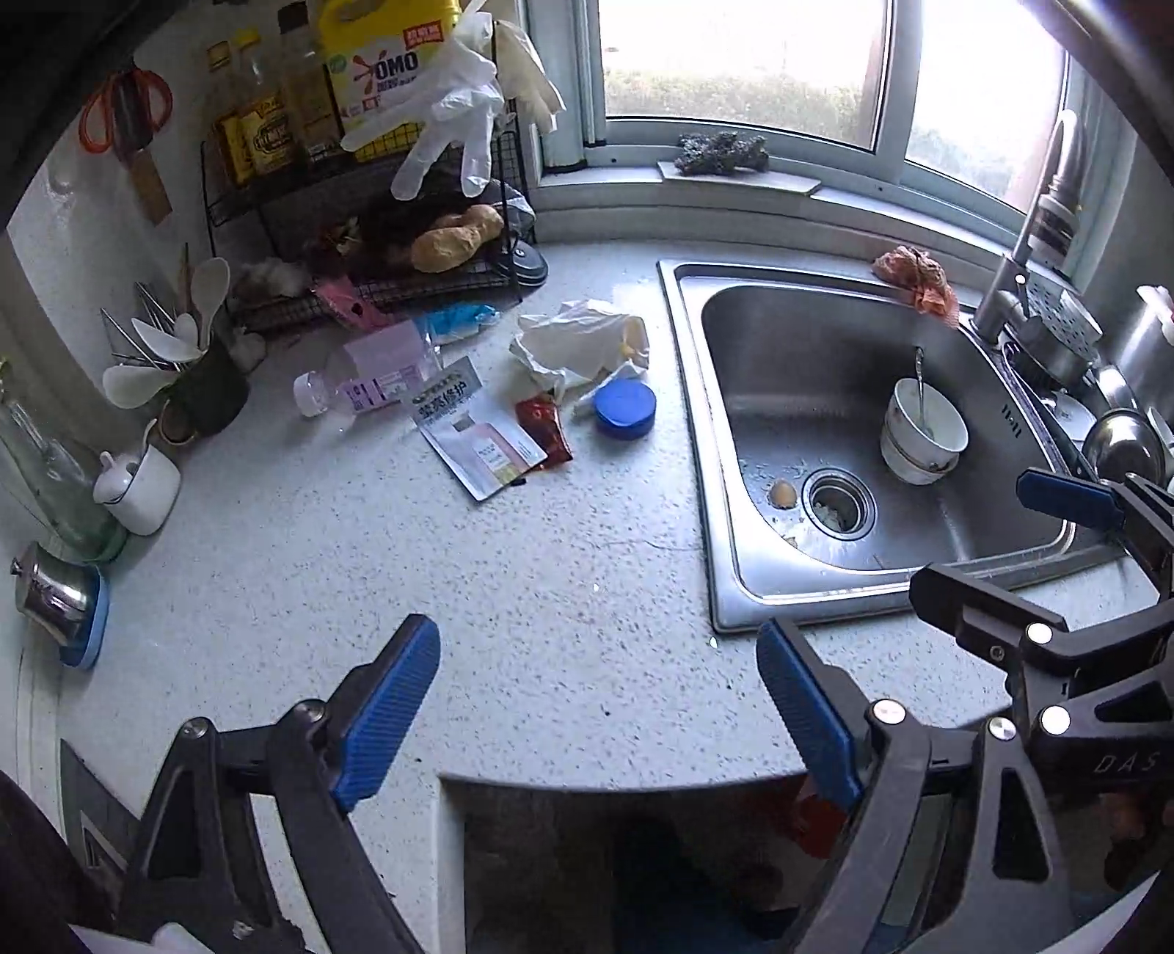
Prompt: Locate the speckled tabletop with one point. Write 'absent' for anything that's not in the picture.
Response: (441, 588)

Prompt: Give a pixel on a crumpled white wrapper, and its distance along the optical axis in meters. Write 'absent' for anything that's not in the picture.
Response: (580, 346), 0.330 m

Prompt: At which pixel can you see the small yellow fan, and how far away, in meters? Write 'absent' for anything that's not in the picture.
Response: absent

